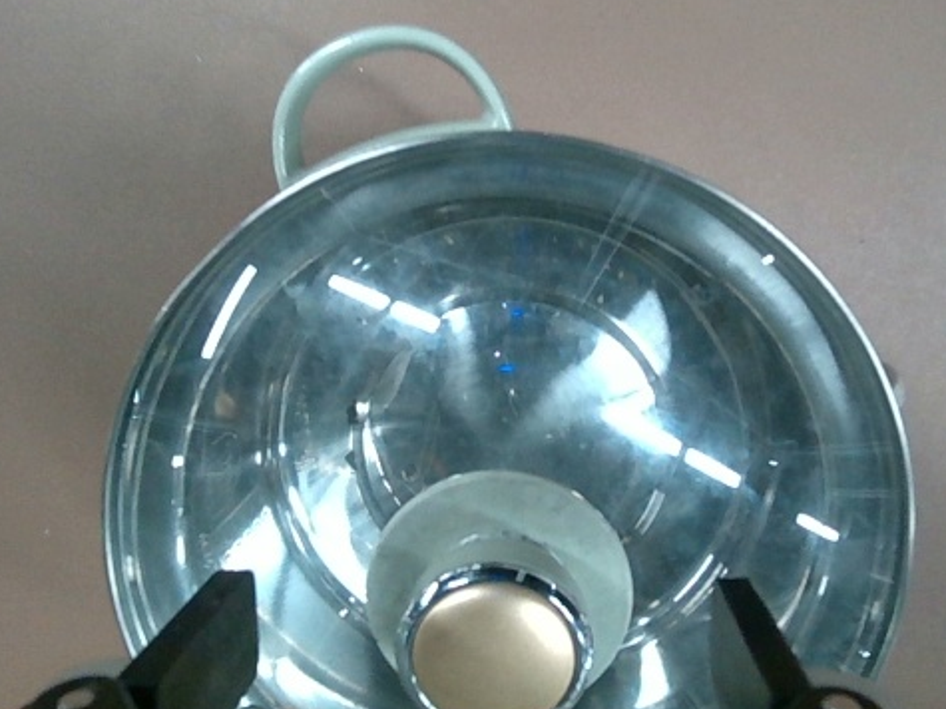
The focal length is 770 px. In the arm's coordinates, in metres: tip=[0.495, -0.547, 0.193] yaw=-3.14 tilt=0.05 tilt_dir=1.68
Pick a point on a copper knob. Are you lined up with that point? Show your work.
Copper knob: pixel (498, 642)
Where the gripper would land: (489, 586)
Error right in the image: about 0.002 m
Error up in the image: about -0.013 m
Image right, in the arm's axes = (cos(yaw), sin(yaw)) = (cos(-3.14), sin(-3.14)) = (-1.000, -0.002)
Image up, in the arm's axes = (-sin(yaw), cos(yaw)) = (0.002, -1.000)
Move = error right * image right + error up * image up = 0.002 * (-1.000, -0.002) + (-0.013) * (0.002, -1.000) = (-0.002, 0.013) m
Target = tip + move = (0.495, -0.547) + (-0.002, 0.013) = (0.493, -0.534) m
Length of the move = sqrt((-0.002)^2 + 0.013^2) = 0.013 m
Lined up (within 0.02 m)? 0.013 < 0.02, so yes
